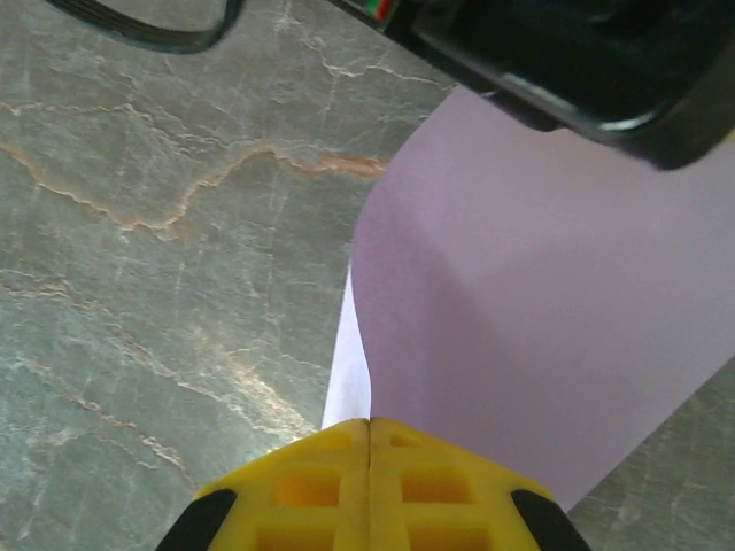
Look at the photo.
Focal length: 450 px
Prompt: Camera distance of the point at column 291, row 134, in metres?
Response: 0.142 m

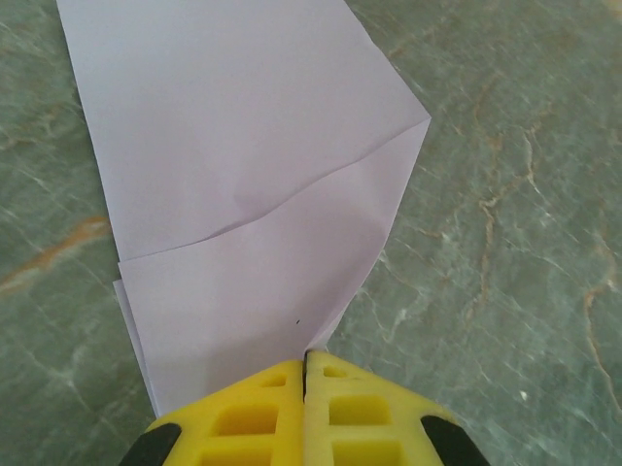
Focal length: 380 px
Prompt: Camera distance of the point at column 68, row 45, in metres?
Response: 0.122 m

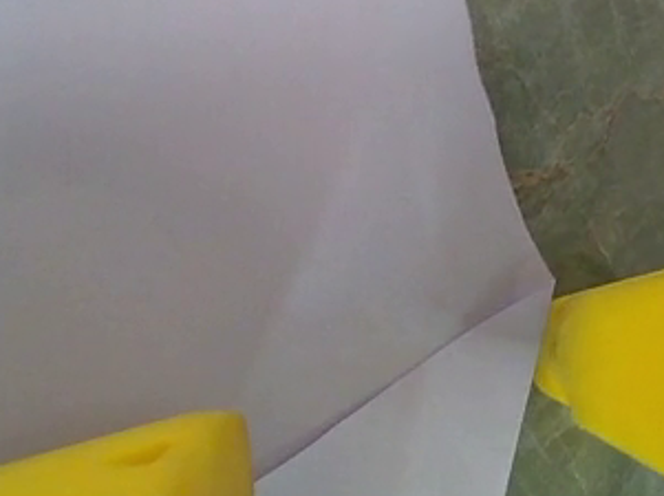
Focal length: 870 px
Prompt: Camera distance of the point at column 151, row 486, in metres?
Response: 0.083 m

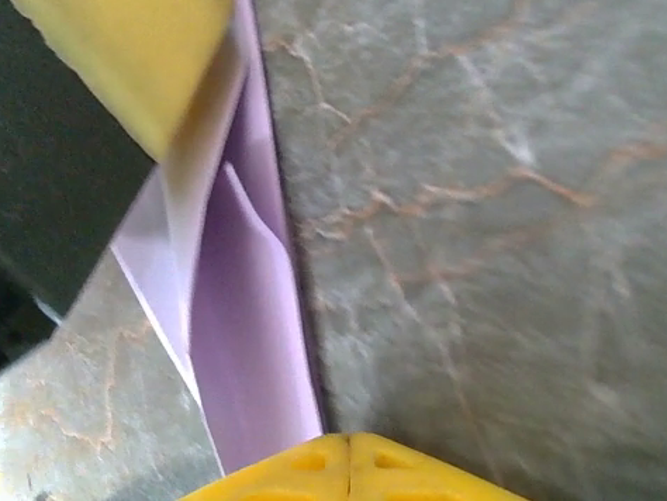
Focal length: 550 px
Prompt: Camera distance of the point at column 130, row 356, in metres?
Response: 0.172 m

